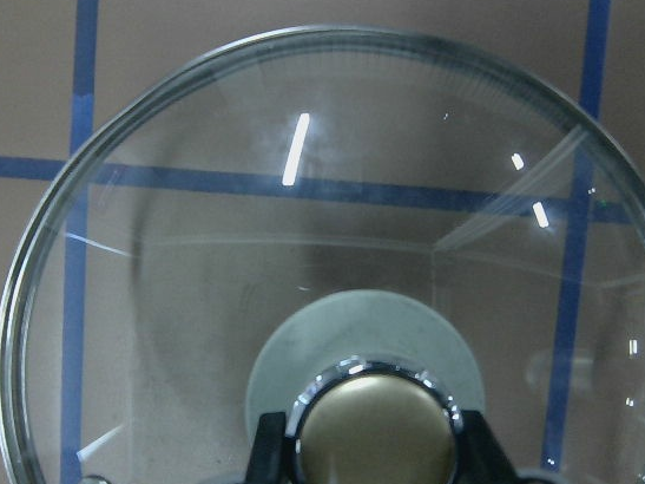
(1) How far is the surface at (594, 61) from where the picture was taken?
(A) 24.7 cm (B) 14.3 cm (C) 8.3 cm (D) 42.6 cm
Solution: A
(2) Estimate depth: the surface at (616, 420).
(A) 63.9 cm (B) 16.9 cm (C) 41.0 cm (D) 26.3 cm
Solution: D
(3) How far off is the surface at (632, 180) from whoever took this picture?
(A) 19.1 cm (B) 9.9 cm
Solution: A
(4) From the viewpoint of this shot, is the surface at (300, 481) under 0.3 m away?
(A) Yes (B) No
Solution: A
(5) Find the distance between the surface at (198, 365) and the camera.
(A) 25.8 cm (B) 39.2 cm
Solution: A
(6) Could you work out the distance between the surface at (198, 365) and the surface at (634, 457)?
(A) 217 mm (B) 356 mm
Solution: A
